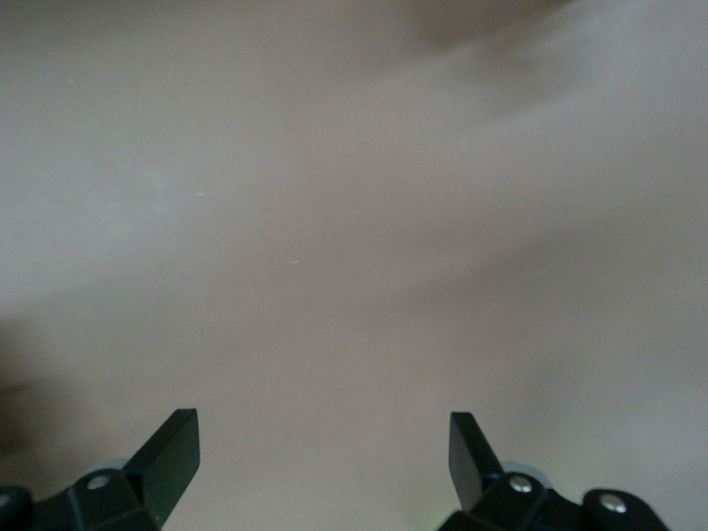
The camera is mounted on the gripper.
Operator: Measure how much further back the surface at (372, 314) is relative to the surface at (474, 441). Measure in centimeters. Return JSON.
Robot: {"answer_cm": 46.1}
Operator: Verify: the surface at (596, 184) has smaller depth from the camera than the surface at (146, 76). Return JSON.
Robot: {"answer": false}
Operator: In terms of distance to the camera, which is greater: the surface at (316, 232) or the surface at (61, 512)? Return JSON.
Robot: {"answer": "surface at (316, 232)"}
Operator: what is distance of the surface at (101, 53) to the camera
Measure in centimeters. Return JSON.
Robot: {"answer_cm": 50.0}
